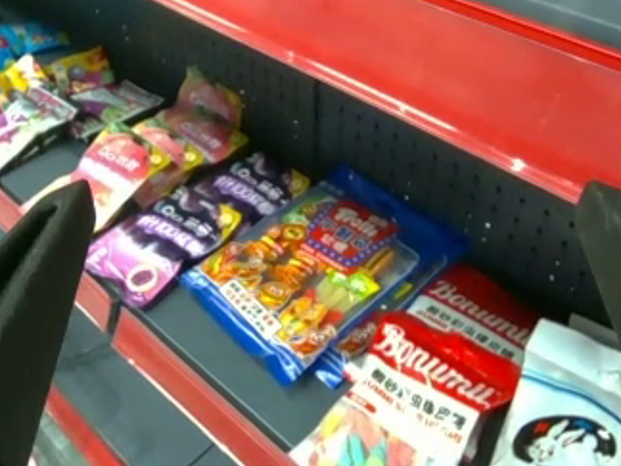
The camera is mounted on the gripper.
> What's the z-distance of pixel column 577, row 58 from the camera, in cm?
17.1 centimetres.
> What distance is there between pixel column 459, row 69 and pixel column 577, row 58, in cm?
3.3 centimetres.
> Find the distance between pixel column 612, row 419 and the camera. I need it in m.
0.495 metres.
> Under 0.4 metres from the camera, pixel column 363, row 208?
No.
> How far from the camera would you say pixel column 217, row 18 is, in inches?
9.6 inches.
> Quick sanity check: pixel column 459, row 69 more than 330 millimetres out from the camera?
No.
